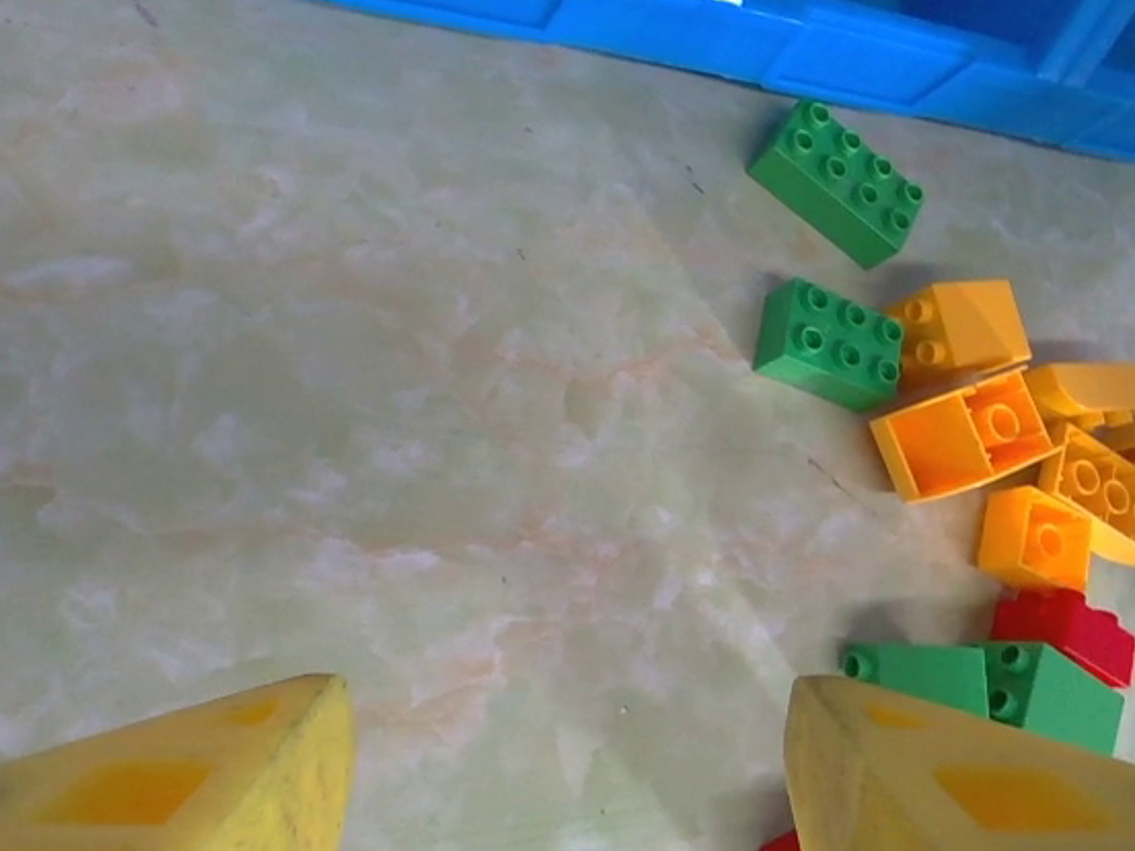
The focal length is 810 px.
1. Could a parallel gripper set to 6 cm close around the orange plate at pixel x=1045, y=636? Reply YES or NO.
There isn't an orange plate in this view.
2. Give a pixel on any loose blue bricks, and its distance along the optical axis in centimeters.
The camera can't see the loose blue bricks from here.
3. Give the pixel coordinates of any orange bricks.
x=1014, y=459
